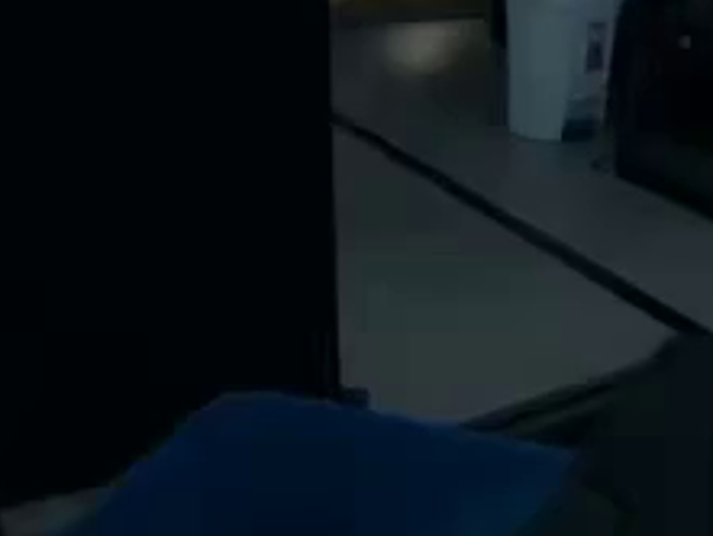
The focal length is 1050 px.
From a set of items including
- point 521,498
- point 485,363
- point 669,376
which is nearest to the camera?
point 669,376

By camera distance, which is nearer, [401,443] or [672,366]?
[672,366]

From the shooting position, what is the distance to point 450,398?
204.8 centimetres

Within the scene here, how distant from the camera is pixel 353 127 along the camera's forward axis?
3.708 meters

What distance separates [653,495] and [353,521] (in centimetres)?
26.5

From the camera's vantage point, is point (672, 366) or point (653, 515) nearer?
point (653, 515)

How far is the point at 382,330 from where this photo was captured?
2323mm

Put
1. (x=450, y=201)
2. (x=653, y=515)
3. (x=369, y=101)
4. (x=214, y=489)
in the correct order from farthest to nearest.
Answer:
(x=369, y=101) → (x=450, y=201) → (x=214, y=489) → (x=653, y=515)

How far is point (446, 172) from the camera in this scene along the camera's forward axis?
3270 mm

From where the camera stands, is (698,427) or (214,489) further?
(214,489)

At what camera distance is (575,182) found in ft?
10.337

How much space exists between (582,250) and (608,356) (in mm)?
568

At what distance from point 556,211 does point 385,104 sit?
1.230 m

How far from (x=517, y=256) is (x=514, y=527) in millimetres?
2379

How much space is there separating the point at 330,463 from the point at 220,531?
0.121ft

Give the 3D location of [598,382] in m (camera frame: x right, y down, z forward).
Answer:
(0.099, 0.048, 0.425)

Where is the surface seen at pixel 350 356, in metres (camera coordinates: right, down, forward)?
(-0.004, 0.180, 2.224)

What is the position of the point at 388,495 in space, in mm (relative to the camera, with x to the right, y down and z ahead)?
(11, 67, 319)

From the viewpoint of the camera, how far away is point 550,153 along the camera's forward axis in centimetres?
342.1

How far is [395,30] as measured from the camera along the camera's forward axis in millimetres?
5071

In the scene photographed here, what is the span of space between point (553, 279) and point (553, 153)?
1011 mm

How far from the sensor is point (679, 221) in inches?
112.09

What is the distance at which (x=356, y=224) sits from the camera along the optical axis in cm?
288.7
